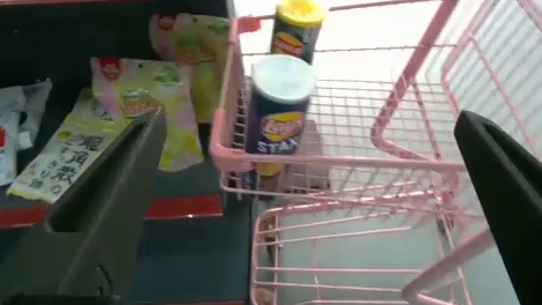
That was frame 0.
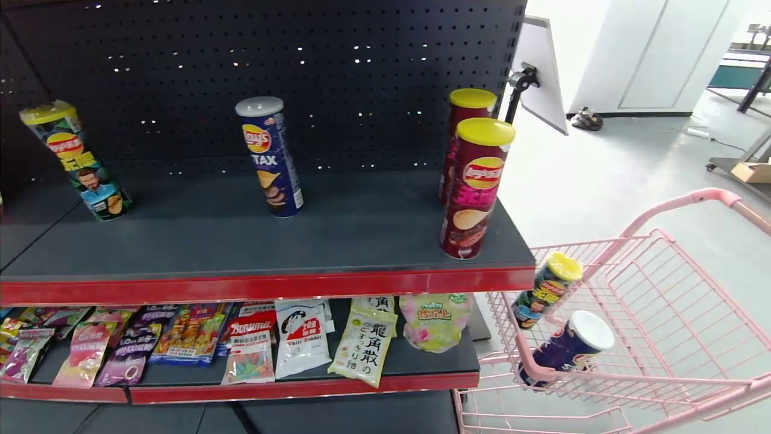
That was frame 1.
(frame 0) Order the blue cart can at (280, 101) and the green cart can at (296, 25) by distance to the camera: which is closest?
The blue cart can, I think.
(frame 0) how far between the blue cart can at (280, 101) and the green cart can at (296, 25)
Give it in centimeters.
About 14.6 cm.
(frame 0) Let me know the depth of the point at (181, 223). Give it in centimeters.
Depth: 106.3 cm.
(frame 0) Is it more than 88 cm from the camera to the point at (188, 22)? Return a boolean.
False
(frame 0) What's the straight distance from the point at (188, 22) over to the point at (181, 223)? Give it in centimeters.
About 58.3 cm apart.
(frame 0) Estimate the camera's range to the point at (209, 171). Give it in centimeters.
69.1 cm or so.
